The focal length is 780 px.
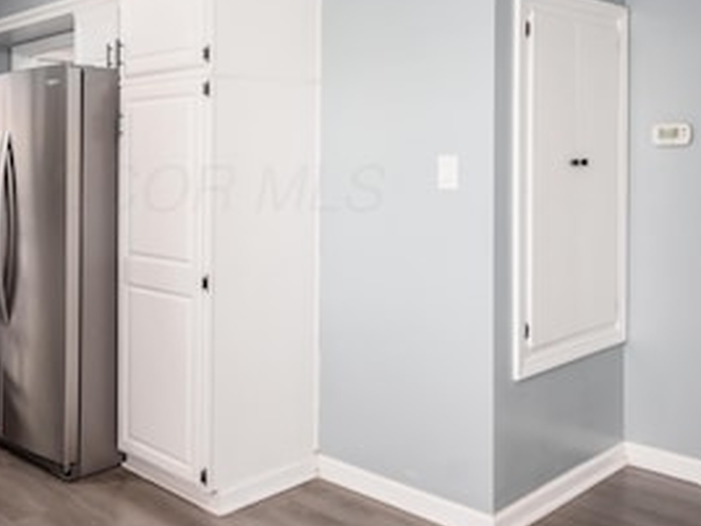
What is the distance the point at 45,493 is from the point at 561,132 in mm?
2637

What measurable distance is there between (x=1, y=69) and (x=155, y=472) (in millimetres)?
3563

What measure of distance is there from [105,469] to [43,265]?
98 cm

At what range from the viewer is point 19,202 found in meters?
3.50

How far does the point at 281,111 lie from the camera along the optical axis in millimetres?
3368

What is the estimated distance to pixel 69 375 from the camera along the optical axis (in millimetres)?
3411

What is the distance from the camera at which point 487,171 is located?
3.02 meters

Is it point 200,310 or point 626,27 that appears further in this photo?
point 626,27

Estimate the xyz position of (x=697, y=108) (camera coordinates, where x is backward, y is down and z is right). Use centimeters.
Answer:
(-369, -70, 148)

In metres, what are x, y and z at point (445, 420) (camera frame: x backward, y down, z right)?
(-3.22, 0.59, 0.34)

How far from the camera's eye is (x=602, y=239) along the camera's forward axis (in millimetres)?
3710

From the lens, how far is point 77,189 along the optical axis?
11.0ft

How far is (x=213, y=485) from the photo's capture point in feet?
10.6

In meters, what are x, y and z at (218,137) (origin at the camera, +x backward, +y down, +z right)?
(-3.12, -0.52, -0.55)

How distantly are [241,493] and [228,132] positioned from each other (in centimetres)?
150

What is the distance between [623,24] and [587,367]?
5.10ft

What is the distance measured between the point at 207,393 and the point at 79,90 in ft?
4.72

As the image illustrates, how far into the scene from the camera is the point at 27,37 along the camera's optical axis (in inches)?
200

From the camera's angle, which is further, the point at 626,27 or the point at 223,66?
the point at 626,27

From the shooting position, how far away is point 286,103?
3.39 meters
